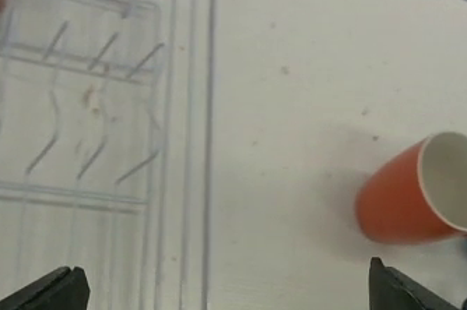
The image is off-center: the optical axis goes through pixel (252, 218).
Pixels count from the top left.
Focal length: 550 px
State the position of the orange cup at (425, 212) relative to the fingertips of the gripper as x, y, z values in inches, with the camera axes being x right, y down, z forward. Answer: 5.4, -1.1, 10.1
